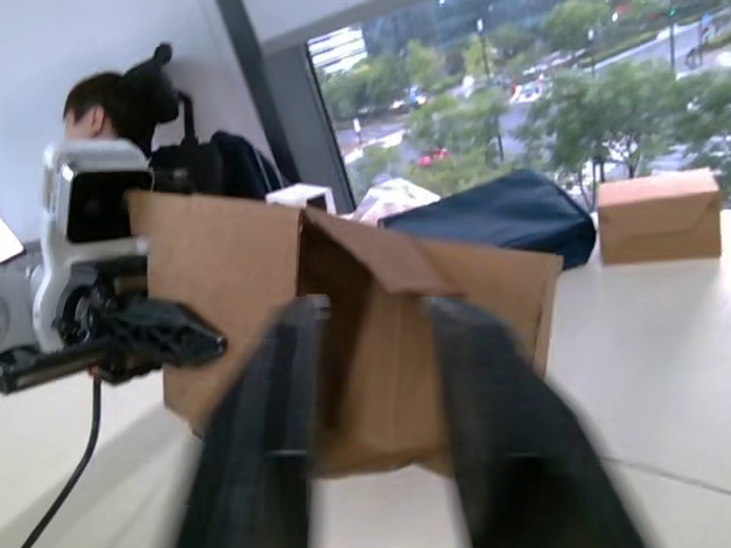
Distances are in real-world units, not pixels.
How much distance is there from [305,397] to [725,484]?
11.57 inches

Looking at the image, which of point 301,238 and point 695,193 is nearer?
point 301,238

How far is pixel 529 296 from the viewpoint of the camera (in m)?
0.157

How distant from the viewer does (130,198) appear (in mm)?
231

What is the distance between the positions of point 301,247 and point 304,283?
0.013 m

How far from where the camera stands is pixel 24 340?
0.869 ft

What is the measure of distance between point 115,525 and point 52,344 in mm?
228

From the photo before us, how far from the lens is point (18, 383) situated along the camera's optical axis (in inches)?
7.62

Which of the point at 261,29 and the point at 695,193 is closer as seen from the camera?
the point at 695,193

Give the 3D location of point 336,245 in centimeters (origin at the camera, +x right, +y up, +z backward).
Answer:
(-1.0, 1.0, -18.0)

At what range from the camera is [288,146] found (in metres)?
1.087

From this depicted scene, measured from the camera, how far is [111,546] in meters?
0.367

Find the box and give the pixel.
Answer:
(478, 290)

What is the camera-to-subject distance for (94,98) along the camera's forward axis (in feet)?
3.328

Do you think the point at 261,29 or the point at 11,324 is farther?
the point at 261,29

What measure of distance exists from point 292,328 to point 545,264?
9.8 centimetres

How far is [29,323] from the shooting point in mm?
266

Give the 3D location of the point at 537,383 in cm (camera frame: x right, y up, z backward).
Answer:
(2.4, -1.5, -7.2)
